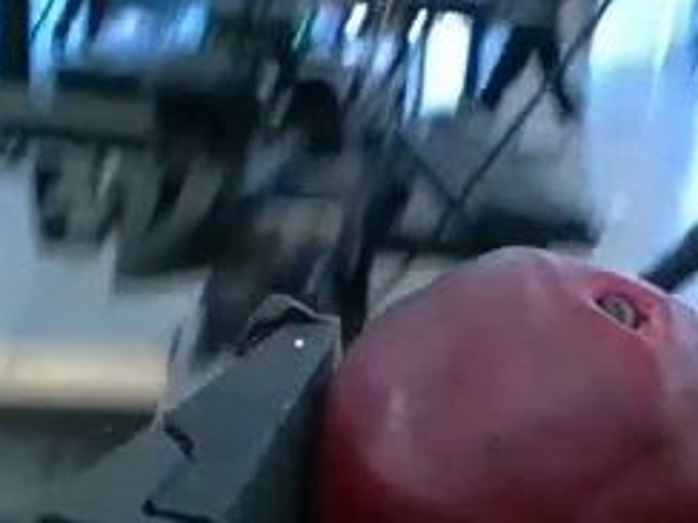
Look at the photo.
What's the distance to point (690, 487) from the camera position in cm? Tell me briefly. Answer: Around 7.5 centimetres.
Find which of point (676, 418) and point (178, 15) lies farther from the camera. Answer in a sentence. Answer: Point (178, 15) is further.
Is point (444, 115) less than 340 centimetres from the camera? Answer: Yes
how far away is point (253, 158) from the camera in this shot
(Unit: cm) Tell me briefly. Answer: Approximately 50.4 centimetres.
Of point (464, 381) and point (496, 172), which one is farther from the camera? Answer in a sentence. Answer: Point (496, 172) is farther.
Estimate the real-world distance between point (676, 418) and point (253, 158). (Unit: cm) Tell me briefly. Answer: approx 44.0 centimetres
